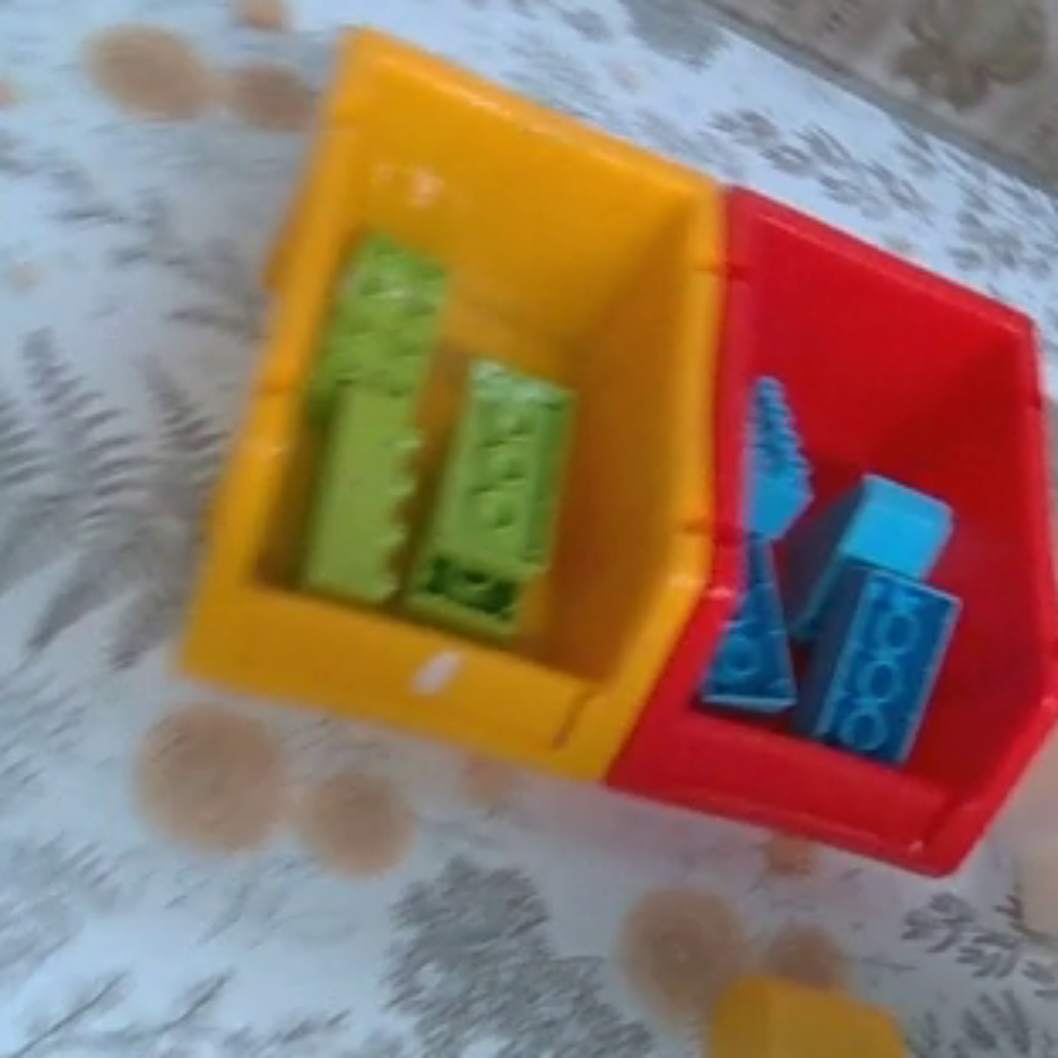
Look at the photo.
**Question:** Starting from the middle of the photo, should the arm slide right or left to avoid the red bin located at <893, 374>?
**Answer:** Left

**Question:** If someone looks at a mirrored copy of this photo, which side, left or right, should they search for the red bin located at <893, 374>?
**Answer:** Left

